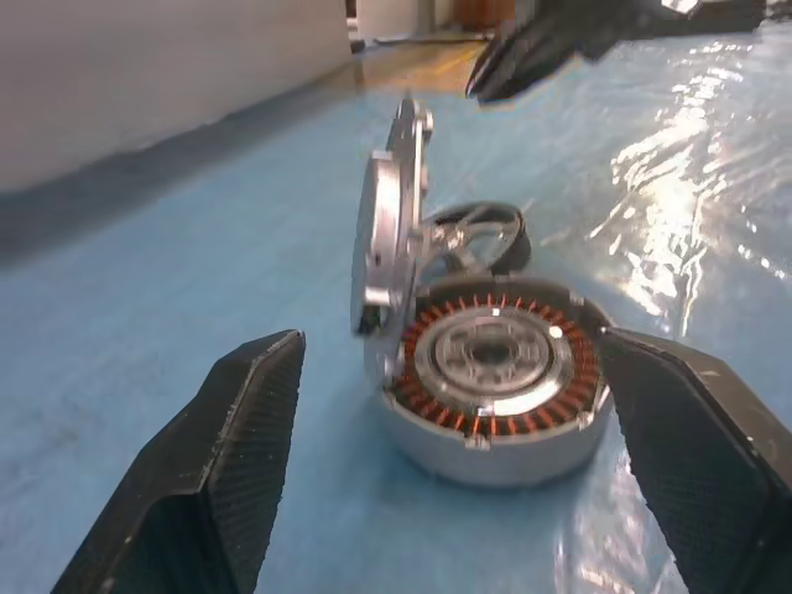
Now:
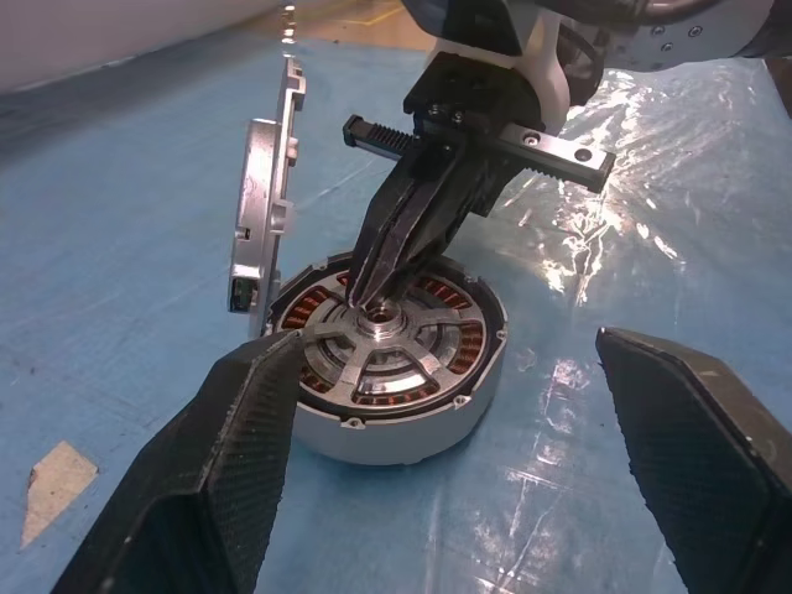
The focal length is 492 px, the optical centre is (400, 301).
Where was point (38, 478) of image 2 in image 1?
hidden
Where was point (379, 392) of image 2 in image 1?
[497, 413]
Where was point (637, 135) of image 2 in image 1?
[726, 159]
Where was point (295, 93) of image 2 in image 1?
[424, 129]
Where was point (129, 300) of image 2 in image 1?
[239, 330]
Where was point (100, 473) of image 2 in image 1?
hidden
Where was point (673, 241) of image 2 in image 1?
[781, 263]
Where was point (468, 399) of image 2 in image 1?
[589, 418]
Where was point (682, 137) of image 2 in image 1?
[777, 159]
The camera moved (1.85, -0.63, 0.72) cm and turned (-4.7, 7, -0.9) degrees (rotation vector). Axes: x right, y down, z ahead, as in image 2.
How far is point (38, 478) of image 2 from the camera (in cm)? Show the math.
Match in image 1: hidden, so can't triangulate
Depth by eye ≈ 16.9 cm
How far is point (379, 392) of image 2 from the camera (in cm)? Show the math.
Match in image 1: (497, 413)
Lens distortion: small
Corrected for the turn = (497, 413) rotated by (4.7, -7, 0.9) degrees = (433, 371)
Shift in x = 433 - 379 = 54 px
Pixels from centre = 433 - 400 = 33 px
Depth = (focal length · move right - pixels from centre · move ahead) / shift = (492 · 1.85 - 33 · 0.72) / 54 = (910.2 - 23.76) / 54 = 886.44 / 54 = 16.4 cm
